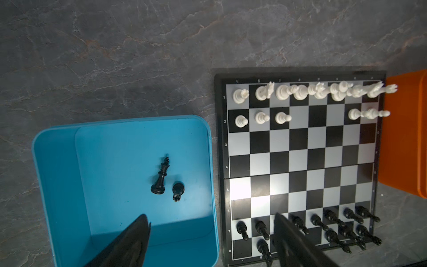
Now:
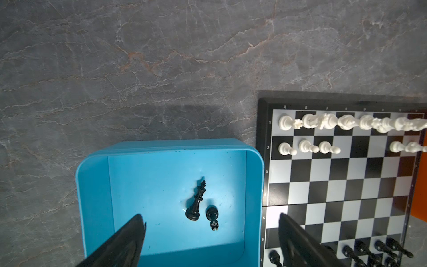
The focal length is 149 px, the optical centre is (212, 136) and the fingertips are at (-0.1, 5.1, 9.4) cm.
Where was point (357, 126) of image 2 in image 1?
[311, 96]
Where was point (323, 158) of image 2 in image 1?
[281, 128]
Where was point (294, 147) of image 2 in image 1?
[251, 119]
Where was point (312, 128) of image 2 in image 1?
[266, 100]
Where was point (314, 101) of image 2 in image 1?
[266, 74]
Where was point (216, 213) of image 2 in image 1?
[182, 188]
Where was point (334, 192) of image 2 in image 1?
[296, 162]
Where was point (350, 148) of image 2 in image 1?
[308, 117]
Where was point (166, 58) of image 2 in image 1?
[122, 44]
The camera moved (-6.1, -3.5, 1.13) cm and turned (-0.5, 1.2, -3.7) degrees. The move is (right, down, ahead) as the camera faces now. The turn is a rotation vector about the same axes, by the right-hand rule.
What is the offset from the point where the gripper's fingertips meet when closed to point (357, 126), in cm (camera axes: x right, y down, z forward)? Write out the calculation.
In image 1: (311, 96)
Lens distortion: small
Corrected for the turn = (311, 96) rotated by (0.5, -1.2, 3.7) degrees = (309, 101)
Disparity in x = 309 − 357 = -48 px
Pixels from centre = 309 − 212 = 97 px
Depth = (focal length × move right − pixels from centre × move ahead) ÷ disparity = (149 × (-6.1) − 97 × 1.13) ÷ (-48) = (-908.9 − 109.61) ÷ (-48) = -1018.51 ÷ (-48) = 21.2 cm
Right of the camera ≈ 20.7 cm
Down from the camera ≈ -1.2 cm
Offset = (right, down, depth) − fingertips = (20.7, -1.2, 21.2) − (-0.1, 5.1, 9.4) = (20.8, -6.3, 11.8) cm
Between the fingers? no
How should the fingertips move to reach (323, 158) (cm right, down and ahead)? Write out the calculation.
In image 1: (281, 128)
Lens distortion: small
Corrected for the turn = (281, 128) rotated by (0.5, -1.2, 3.7) degrees = (278, 131)
Disparity in x = 278 − 323 = -45 px
Pixels from centre = 278 − 212 = 66 px
Depth = (focal length × move right − pixels from centre × move ahead) ÷ disparity = (149 × (-6.1) − 66 × 1.13) ÷ (-45) = (-908.9 − 74.58) ÷ (-45) = -983.48 ÷ (-45) = 21.9 cm
Right of the camera ≈ 16.4 cm
Down from the camera ≈ 3.0 cm
Offset = (right, down, depth) − fingertips = (16.4, 3.0, 21.9) − (-0.1, 5.1, 9.4) = (16.5, -2.1, 12.5) cm
Between the fingers? no
